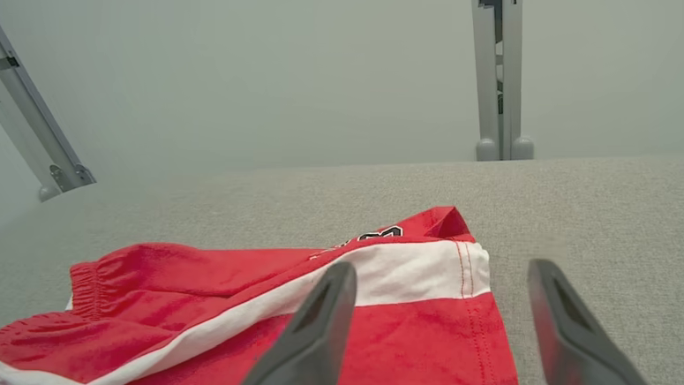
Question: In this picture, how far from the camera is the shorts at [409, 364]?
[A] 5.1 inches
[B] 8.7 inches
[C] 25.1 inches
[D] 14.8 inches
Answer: [B] 8.7 inches

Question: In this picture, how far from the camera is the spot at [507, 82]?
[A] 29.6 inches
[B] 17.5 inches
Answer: [A] 29.6 inches

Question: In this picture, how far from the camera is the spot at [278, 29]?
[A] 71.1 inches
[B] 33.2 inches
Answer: [B] 33.2 inches

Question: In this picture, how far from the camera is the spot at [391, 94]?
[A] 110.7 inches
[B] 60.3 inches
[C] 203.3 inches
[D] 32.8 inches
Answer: [D] 32.8 inches

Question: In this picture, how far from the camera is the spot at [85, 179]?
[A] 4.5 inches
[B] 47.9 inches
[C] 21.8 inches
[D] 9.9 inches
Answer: [B] 47.9 inches

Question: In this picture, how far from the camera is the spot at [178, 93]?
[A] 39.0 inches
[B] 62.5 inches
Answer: [A] 39.0 inches

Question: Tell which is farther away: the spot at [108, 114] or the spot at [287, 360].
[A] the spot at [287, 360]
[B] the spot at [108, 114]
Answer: [B] the spot at [108, 114]

